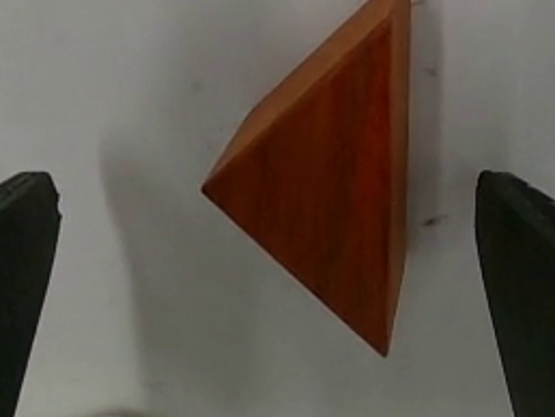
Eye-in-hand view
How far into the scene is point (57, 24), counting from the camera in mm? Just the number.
155
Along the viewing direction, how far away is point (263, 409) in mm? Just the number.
194
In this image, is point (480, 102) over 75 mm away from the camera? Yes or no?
Yes
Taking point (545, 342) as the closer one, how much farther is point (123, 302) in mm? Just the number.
77
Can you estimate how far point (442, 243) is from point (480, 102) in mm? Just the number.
30
